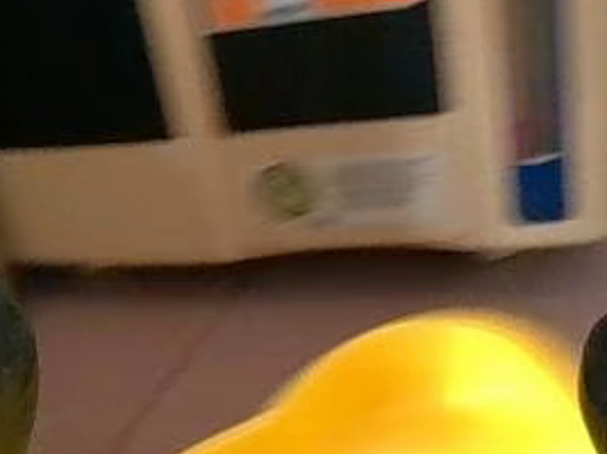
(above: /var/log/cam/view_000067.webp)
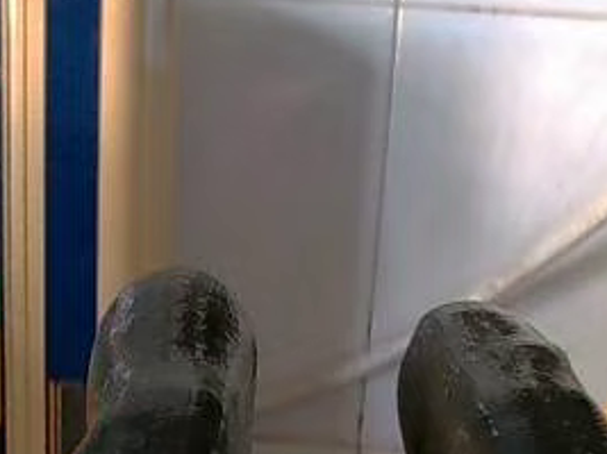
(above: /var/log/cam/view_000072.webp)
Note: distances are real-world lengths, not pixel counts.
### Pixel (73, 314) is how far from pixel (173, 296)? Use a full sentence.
The Euclidean distance from pixel (173, 296) to pixel (73, 314) measures 239 mm.

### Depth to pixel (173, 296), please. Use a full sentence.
The estimated depth of pixel (173, 296) from the camera is 100 mm.

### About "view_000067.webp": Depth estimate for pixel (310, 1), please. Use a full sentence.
Pixel (310, 1) appears at a camera distance of 267 mm.

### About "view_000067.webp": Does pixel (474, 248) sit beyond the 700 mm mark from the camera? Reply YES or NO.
NO

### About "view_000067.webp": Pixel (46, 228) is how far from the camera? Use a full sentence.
Pixel (46, 228) sits 329 mm from the camera.

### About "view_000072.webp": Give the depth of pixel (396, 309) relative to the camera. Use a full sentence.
The depth of pixel (396, 309) is 498 mm.

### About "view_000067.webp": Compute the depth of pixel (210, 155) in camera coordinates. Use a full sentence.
The camera sees pixel (210, 155) at a depth of 295 mm.

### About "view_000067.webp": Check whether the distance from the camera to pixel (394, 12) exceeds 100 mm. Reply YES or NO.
YES

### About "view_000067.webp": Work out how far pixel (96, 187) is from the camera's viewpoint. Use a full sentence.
The distance from the camera to pixel (96, 187) is 314 mm.

